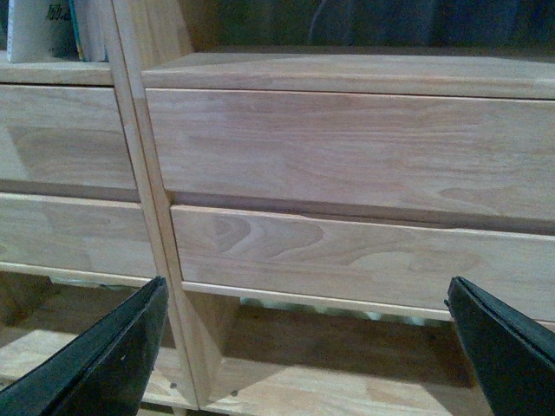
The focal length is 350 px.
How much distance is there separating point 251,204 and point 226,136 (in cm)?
9.9

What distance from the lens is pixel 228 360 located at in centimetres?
76.2

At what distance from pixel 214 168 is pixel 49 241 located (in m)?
0.325

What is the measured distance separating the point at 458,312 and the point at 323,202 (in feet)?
1.109

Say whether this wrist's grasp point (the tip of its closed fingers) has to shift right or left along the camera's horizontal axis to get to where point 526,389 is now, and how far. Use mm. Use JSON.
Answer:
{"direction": "right", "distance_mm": 46}

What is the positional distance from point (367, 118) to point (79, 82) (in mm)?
337

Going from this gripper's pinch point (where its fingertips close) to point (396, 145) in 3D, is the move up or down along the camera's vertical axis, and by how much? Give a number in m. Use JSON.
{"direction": "up", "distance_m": 0.095}

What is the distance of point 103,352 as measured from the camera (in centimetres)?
7.0

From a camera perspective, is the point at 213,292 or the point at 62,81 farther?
the point at 213,292

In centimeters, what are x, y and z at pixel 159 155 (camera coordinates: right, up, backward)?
(-14.8, 7.1, -43.0)

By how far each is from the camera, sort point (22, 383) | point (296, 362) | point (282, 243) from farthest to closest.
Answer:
point (296, 362) → point (282, 243) → point (22, 383)

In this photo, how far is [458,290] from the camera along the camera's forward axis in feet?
0.319

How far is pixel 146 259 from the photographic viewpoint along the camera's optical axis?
1.755 ft

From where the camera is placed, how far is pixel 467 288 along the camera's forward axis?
9.3cm

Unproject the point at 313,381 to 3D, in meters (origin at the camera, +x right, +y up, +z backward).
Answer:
(0.075, -0.358, -0.724)

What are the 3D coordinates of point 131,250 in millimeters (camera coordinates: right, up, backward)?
(-225, -59, -530)

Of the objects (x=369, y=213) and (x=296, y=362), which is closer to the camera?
(x=369, y=213)

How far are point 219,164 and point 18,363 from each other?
0.752 metres

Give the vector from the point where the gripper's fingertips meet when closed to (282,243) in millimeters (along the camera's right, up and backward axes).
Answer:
(-2, -20, -374)

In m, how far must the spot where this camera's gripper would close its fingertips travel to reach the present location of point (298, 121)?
0.304

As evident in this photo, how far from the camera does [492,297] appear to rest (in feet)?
0.288

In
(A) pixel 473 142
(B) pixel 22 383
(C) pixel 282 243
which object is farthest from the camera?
(C) pixel 282 243

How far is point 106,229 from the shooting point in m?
0.515

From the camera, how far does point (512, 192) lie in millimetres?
383

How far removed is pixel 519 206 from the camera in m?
0.391

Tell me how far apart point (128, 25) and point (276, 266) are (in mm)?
344

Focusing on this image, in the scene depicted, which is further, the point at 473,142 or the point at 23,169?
the point at 23,169
